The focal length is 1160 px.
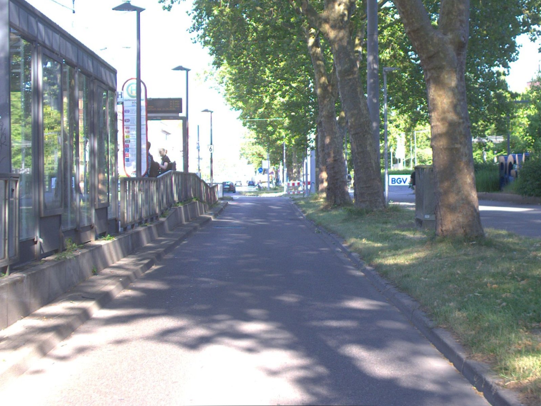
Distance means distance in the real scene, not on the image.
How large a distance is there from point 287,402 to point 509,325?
2.71m

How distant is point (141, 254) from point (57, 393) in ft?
36.3

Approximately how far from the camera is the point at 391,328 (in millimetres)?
11307

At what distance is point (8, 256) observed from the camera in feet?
34.8

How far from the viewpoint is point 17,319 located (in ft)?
33.6

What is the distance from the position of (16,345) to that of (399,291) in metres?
6.01

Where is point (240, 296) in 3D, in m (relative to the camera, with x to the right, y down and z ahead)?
(-0.36, 1.12, 14.03)

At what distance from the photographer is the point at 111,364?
9.08 metres

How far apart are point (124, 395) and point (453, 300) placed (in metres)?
4.92

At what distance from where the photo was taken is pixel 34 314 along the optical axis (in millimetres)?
10985

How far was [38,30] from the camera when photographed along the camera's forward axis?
12322 millimetres

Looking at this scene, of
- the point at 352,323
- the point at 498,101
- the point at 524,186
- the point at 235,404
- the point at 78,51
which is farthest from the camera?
the point at 498,101

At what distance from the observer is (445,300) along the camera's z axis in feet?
39.2

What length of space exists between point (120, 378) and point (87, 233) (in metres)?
7.13

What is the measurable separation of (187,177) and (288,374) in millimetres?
23485

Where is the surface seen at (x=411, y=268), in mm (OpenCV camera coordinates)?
(1906, 881, 15647)

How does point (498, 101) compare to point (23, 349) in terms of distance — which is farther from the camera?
point (498, 101)

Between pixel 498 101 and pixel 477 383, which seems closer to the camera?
pixel 477 383

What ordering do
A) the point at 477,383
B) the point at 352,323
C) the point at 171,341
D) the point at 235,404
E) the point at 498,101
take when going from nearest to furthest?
1. the point at 235,404
2. the point at 477,383
3. the point at 171,341
4. the point at 352,323
5. the point at 498,101

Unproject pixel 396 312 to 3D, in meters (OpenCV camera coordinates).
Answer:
(1.36, 1.17, 12.53)

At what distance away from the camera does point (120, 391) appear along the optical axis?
8091mm

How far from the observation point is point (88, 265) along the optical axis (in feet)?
46.5

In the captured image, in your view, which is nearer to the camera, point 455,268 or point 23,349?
point 23,349
